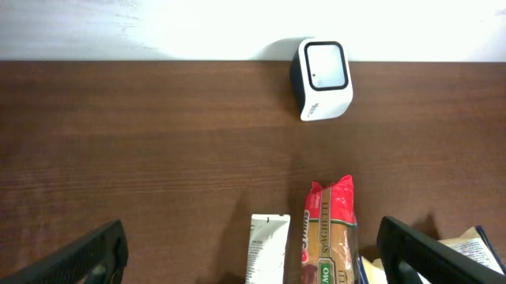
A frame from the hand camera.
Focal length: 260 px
[INFO] fingertip-to-packet at (329,237) lateral offset: right by 0.102 metres
[INFO] the white tube along-axis offset from the jaw tips: 0.191 metres
[INFO] the white barcode scanner lateral side relative to the gripper: right
[INFO] the white tube L-R distance from jaws: right by 0.021 metres
